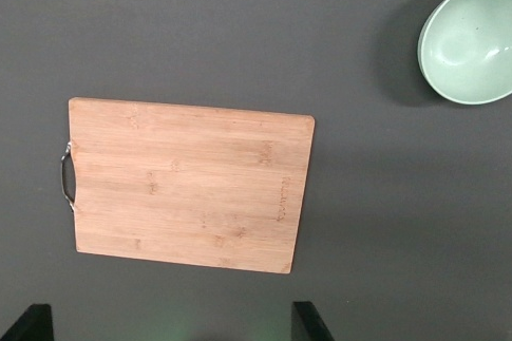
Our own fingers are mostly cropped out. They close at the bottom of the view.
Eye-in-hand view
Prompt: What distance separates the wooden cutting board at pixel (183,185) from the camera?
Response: 577 millimetres.

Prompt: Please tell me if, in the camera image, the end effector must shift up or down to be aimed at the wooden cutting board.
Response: Up.

